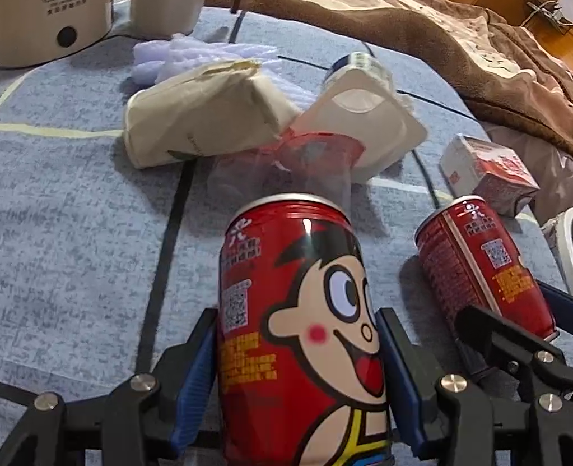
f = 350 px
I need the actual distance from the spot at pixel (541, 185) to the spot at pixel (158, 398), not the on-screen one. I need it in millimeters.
About 855 mm

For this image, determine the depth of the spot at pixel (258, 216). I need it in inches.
About 4 in

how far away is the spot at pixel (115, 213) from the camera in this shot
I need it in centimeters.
About 16 cm

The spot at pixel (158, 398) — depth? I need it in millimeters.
About 73 mm

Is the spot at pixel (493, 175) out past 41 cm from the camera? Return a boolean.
False

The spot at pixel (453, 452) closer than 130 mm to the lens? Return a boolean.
True

